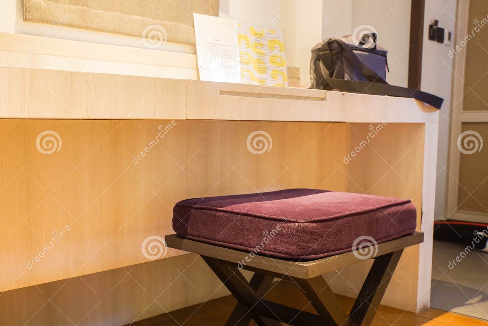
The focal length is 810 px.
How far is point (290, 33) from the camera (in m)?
3.20
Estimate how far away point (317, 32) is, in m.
3.16
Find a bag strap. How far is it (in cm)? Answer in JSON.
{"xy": [375, 85], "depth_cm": 246.0}
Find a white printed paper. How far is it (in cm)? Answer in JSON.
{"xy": [217, 48], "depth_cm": 284.6}
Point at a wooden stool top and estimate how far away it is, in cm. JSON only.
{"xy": [291, 266], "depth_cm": 183.6}
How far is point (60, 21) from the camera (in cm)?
242.8
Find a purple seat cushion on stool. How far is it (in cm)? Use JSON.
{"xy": [294, 221], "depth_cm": 185.2}
